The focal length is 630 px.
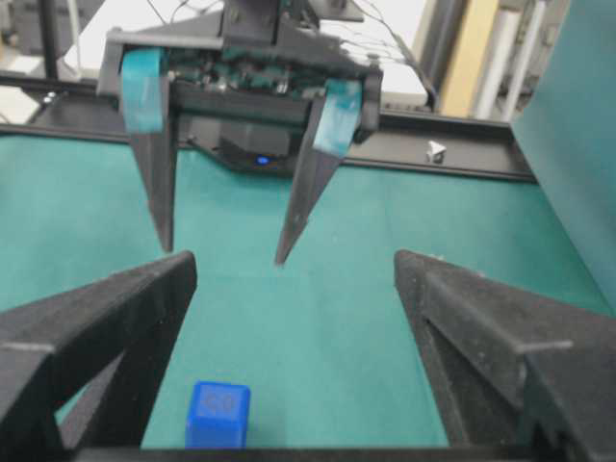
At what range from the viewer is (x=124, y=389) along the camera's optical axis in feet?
0.41

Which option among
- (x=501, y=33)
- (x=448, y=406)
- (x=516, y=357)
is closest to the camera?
(x=516, y=357)

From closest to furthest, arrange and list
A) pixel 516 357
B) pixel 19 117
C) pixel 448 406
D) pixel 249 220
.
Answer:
pixel 516 357, pixel 448 406, pixel 249 220, pixel 19 117

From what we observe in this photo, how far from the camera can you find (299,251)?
2.072 ft

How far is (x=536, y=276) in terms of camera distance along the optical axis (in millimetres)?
653

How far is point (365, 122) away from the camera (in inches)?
11.06

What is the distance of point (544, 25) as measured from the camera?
80.53 inches

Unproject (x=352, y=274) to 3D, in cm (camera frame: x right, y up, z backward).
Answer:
(4.8, -3.3, -61.4)

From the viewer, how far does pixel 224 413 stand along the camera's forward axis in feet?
1.32

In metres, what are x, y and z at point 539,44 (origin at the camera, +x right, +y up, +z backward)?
(0.803, 0.671, -2.136)

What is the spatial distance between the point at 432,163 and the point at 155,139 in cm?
60.1

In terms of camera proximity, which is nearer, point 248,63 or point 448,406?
point 448,406

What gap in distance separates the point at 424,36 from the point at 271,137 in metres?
1.50

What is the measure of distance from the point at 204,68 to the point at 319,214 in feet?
1.39

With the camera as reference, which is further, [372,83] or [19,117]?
[19,117]

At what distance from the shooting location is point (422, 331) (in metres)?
0.14

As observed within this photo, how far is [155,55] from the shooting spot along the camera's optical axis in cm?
26.3

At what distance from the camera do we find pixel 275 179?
74.1cm

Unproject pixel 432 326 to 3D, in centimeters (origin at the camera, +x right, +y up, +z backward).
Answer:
(2.7, -1.8, -13.4)

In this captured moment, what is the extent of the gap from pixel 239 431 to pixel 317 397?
9.7 centimetres

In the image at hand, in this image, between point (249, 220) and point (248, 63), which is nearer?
point (248, 63)

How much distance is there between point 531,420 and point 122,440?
0.07 m

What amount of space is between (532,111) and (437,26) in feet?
4.18
